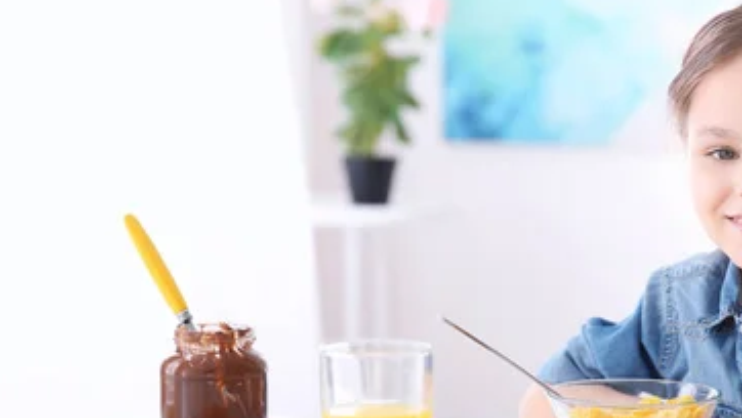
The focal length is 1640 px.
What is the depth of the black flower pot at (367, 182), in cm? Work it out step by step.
Edge pixels: (343, 165), (396, 165)
Real span ≈ 11.3 cm
Apparent span = 396 − 343 = 53 px
Depth = focal length × real span / apparent span = 1640 × 11.3 / 53 = 349.7 cm
